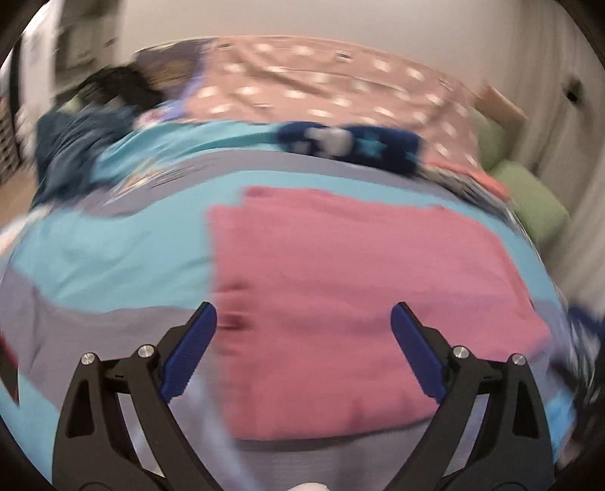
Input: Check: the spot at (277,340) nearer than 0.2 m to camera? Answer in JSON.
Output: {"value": true}
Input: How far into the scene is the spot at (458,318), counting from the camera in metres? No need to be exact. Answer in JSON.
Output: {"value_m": 0.19}
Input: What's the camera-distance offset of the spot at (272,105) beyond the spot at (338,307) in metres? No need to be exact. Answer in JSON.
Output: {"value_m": 0.58}
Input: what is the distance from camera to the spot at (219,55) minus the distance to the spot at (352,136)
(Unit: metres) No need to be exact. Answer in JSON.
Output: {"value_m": 0.36}
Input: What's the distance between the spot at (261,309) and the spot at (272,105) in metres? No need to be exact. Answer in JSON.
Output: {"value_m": 0.82}
